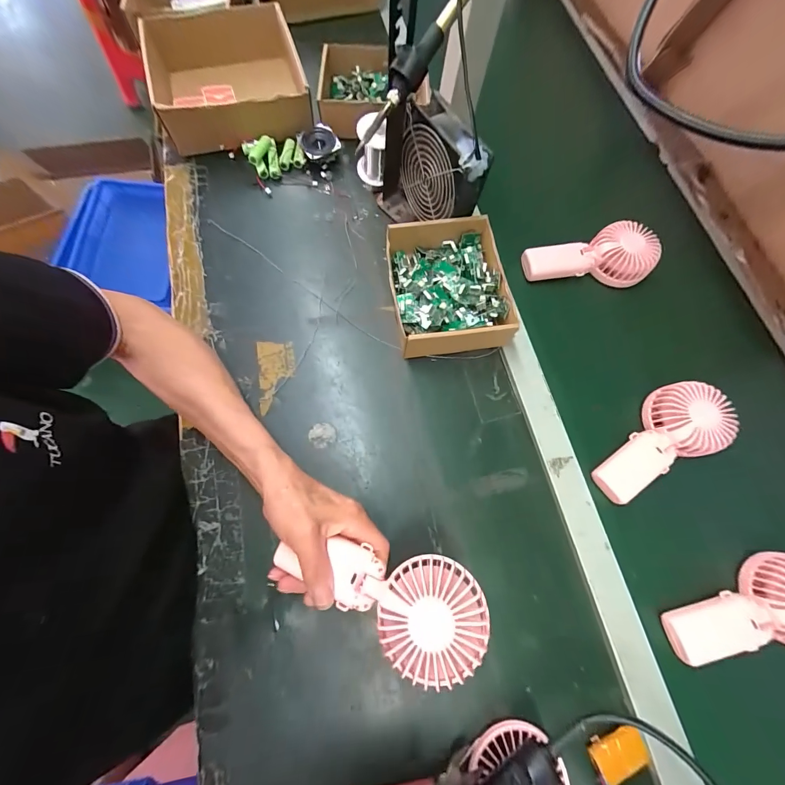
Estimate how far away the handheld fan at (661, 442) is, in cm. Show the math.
Edges: (591, 477), (729, 399)
Physical size ≈ 18.6 cm
Size in pixels = √((729 - 591)² + (477 - 399)²) = 159 px
Focal length ≈ 340 px
Depth = focal length × physical size / size in pixels = 340 × 18.6 / 159 = 39.8 cm
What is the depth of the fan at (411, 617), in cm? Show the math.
Edges: (280, 542), (449, 690)
Physical size ≈ 18.7 cm
Size in pixels = √((449 - 280)² + (690 - 542)²) = 225 px
Depth = focal length × physical size / size in pixels = 340 × 18.7 / 225 = 28.3 cm
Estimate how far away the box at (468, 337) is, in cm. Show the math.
Edges: (442, 220), (461, 353)
Physical size ≈ 17.3 cm
Size in pixels = √((461 - 442)² + (353 - 220)²) = 134 px
Depth = focal length × physical size / size in pixels = 340 × 17.3 / 134 = 43.9 cm
